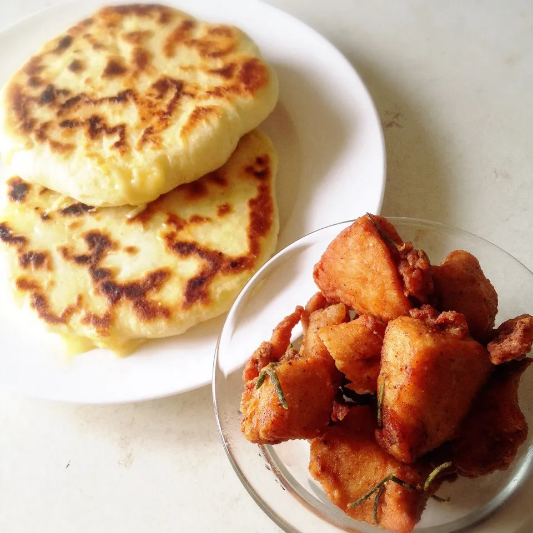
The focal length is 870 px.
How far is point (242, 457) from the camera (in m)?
0.41
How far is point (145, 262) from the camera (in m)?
0.53
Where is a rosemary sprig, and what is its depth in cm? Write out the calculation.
Location: (402, 483)
Edge pixels: (348, 503), (450, 466)
Size in the image = sqrt((450 - 348)**2 + (503 - 466)**2) = 109 px
Actual size ~ 4.6 cm
Depth = focal length * actual size / size in the image = 870 * 4.6 / 109 = 36.7 cm
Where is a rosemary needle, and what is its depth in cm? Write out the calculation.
Location: (380, 403)
Edge pixels: (379, 426), (383, 379)
Size in the image = sqrt((383 - 379)**2 + (426 - 379)**2) = 47 px
Actual size ~ 2.1 cm
Depth = focal length * actual size / size in the image = 870 * 2.1 / 47 = 38.9 cm
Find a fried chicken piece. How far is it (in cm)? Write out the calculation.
Location: (427, 383)
Edge pixels: (402, 461), (450, 312)
Size in the image = sqrt((450 - 402)**2 + (461 - 312)**2) = 157 px
Actual size ~ 6.7 cm
Depth = focal length * actual size / size in the image = 870 * 6.7 / 157 = 37.1 cm
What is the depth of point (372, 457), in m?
0.38
